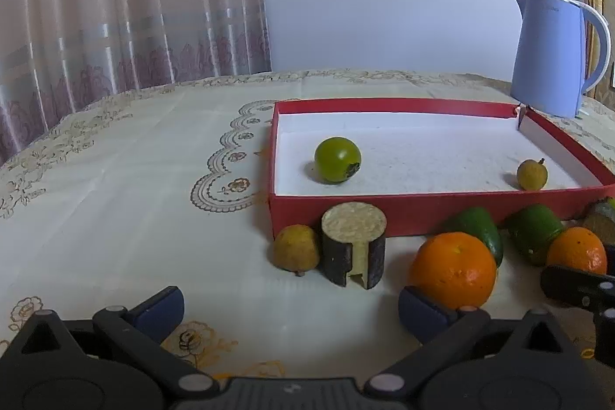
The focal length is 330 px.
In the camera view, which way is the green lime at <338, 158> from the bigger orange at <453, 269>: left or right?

Left.

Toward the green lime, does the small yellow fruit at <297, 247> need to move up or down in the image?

Up.

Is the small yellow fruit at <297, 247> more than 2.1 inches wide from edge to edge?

No.

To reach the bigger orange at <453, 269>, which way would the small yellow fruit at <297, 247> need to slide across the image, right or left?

Right.

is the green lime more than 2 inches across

No.

